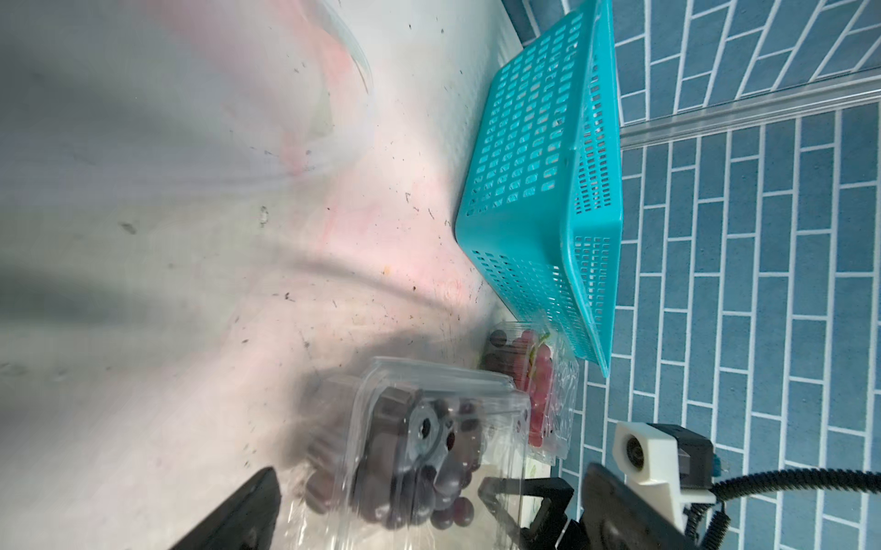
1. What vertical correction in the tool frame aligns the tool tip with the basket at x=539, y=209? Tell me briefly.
4.2 cm up.
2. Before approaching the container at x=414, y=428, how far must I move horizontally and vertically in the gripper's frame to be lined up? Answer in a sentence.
It's 0.8 cm left and 3.7 cm down in the gripper's frame.
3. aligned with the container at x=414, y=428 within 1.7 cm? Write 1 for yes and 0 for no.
0
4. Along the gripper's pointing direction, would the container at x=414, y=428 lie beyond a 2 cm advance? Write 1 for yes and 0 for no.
1
